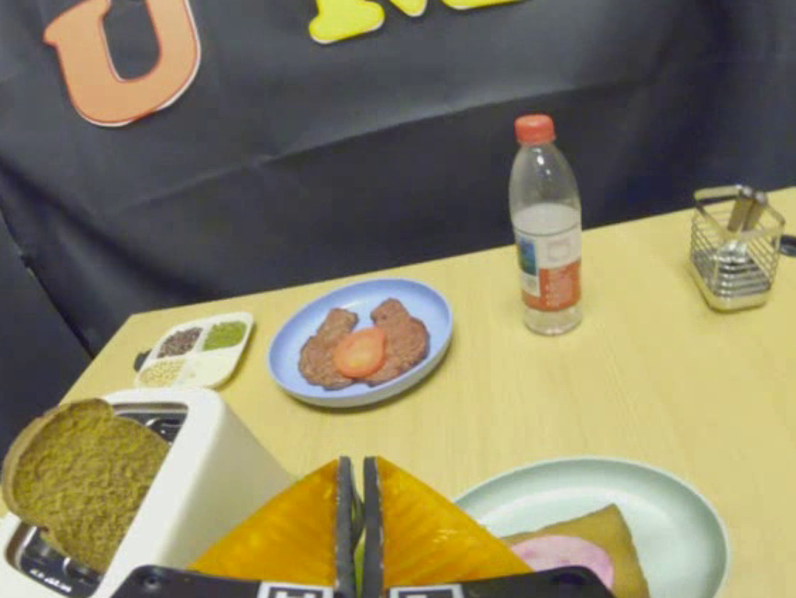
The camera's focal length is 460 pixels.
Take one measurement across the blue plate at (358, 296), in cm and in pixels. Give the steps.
Actual size ≈ 21.1 cm
Opposite edges: (272, 374), (451, 314)
Size in pixels = √((451 − 272)² + (374 − 314)²) = 189 px
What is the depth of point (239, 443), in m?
0.223
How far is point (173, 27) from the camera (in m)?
0.618
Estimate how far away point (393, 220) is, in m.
0.749
